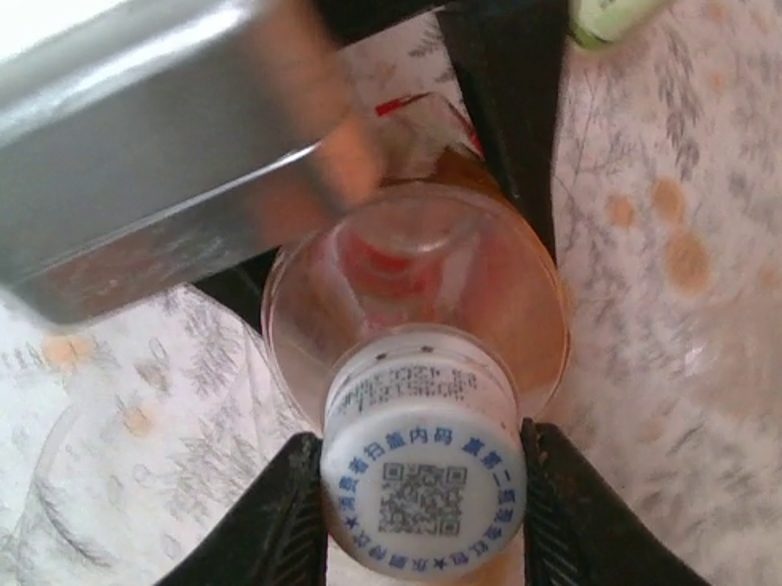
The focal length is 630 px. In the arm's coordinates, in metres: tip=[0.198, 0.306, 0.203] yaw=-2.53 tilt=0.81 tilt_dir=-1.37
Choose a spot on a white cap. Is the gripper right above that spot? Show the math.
White cap: at (424, 461)
Spot straight below the gripper: (420, 459)
Gap right in the image ≈ -0.007 m
Gap up in the image ≈ 0.001 m
Image right, in the arm's axes = (cos(yaw), sin(yaw)) = (cos(-2.53), sin(-2.53)) = (-0.819, -0.574)
Image up, in the arm's axes = (-sin(yaw), cos(yaw)) = (0.574, -0.819)
Move = gap right * image right + gap up * image up = -0.007 * (-0.819, -0.574) + 0.001 * (0.574, -0.819) = (0.006, 0.003) m
Goal = tip + move = (0.198, 0.306) + (0.006, 0.003) = (0.204, 0.309) m
Length of the move = sqrt(0.006^2 + 0.003^2) = 0.007 m
Lined up (within 0.02 m)? 0.007 < 0.02, so yes
